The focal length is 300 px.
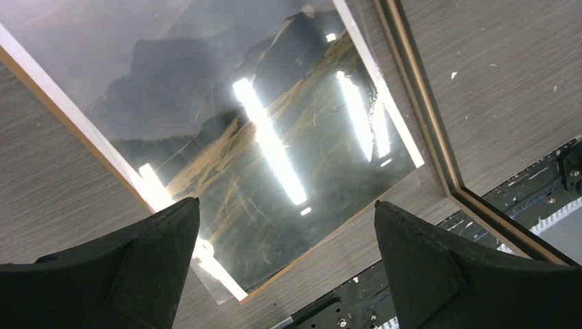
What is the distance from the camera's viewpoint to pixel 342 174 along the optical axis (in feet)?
1.211

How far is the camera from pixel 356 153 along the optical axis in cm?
36.7

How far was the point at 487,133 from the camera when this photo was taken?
0.420 metres

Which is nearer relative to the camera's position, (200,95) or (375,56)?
(200,95)

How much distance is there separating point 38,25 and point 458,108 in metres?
0.470

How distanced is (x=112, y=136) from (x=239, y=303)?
250 millimetres

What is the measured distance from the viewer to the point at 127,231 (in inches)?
3.81

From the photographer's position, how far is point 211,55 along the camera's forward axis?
29.9cm

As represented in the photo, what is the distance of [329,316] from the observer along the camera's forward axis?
414 mm

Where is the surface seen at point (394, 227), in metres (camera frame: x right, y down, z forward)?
(0.041, 0.024, 0.118)

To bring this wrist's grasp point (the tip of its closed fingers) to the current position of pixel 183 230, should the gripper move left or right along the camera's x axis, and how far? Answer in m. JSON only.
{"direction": "left", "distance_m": 0.043}

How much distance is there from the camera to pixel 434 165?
0.409 metres

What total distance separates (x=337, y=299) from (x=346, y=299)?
0.65 inches

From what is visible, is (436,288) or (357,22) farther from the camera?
(357,22)

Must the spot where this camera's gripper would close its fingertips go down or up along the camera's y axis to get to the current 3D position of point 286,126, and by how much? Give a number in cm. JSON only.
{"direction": "up", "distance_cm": 6.3}

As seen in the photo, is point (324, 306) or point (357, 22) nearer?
point (357, 22)

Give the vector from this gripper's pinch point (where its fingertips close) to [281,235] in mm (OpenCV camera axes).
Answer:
(-10, 68, 218)

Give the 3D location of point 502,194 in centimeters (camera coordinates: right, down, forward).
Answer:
(32.7, 4.3, 45.5)

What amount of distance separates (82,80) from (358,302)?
0.433 metres

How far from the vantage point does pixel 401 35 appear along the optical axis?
350 millimetres

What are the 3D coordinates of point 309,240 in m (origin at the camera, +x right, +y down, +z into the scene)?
(0.024, 0.095, 0.380)

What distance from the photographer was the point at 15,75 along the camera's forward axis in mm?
261

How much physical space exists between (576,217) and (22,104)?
79.7cm

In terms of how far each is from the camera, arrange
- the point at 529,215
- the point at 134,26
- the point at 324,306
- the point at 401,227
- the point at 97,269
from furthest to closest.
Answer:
the point at 529,215
the point at 324,306
the point at 134,26
the point at 401,227
the point at 97,269

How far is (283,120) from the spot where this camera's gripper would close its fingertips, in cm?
19.8

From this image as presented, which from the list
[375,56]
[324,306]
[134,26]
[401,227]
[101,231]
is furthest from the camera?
[324,306]

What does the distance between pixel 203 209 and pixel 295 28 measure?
0.222 meters
